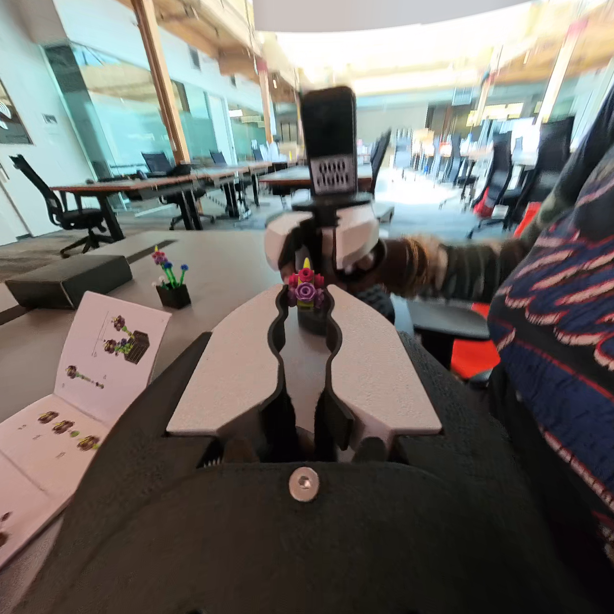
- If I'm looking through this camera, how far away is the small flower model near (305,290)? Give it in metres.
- approximately 0.12 meters
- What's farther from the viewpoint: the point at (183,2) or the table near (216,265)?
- the point at (183,2)
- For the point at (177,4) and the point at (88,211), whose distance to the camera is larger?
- the point at (177,4)
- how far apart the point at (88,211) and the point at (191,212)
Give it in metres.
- approximately 1.01 meters
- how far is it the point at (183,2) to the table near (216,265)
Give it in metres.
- approximately 6.28 meters
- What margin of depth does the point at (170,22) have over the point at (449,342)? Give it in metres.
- approximately 4.22 meters
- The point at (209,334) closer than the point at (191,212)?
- yes
